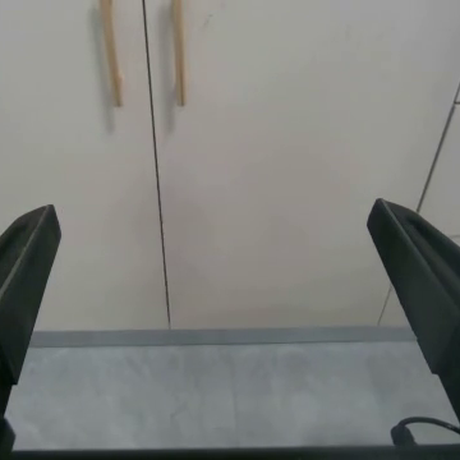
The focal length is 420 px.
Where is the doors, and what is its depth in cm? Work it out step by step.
Location: (289, 153)
Edge pixels: (160, 164), (429, 164)
Apparent span = 429 - 160 = 269 px
True span ~ 39.4 cm
Distance from the camera = focal length * true span / apparent span = 420 * 39.4 / 269 = 61.5 cm
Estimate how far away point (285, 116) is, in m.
0.567
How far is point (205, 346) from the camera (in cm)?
89.7
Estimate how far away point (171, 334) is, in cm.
87.5
